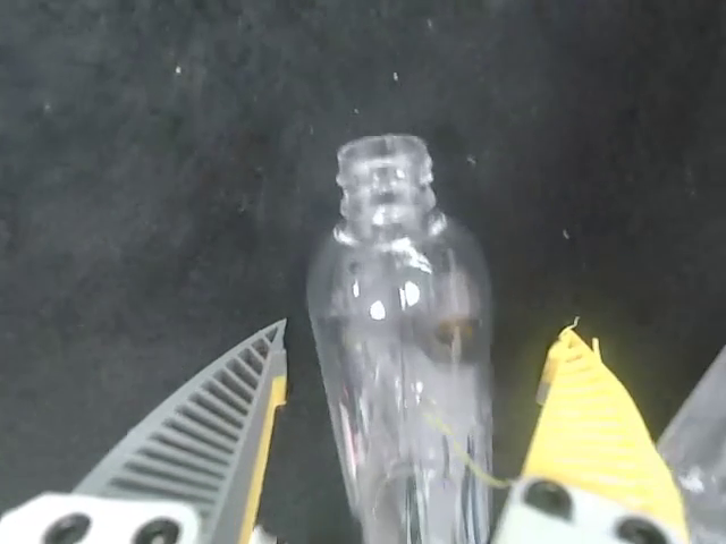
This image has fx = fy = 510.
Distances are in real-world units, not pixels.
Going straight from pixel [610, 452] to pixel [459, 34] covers 88 millimeters.
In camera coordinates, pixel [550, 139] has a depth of 124 millimeters.
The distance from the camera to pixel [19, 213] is 131 millimeters.
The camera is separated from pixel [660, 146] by 124 millimeters.
